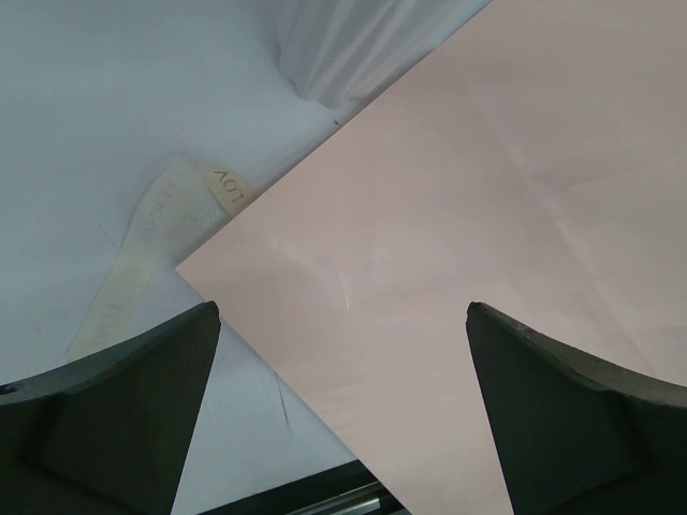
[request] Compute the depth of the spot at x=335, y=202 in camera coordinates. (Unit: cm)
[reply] about 32.4 cm
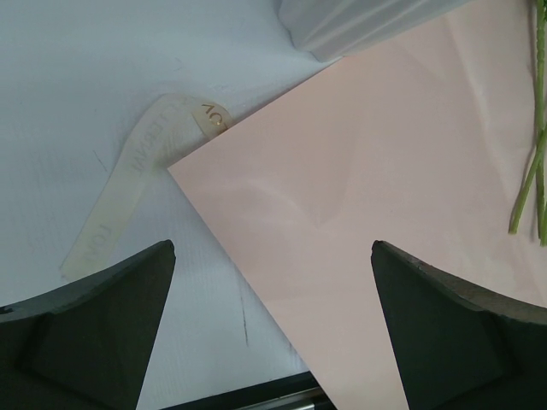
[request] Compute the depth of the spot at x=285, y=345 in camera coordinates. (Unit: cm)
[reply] about 31.1 cm
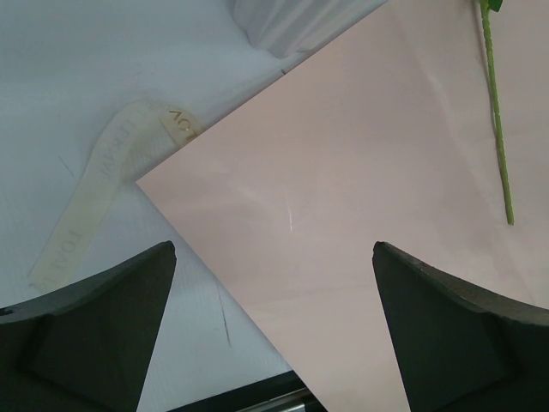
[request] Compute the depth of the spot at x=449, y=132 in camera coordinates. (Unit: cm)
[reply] about 33.4 cm
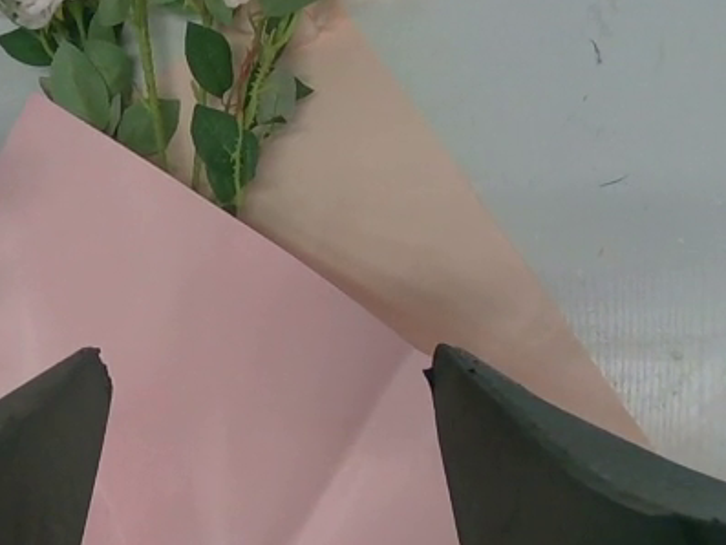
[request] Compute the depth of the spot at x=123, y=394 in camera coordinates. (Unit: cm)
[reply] about 37.5 cm
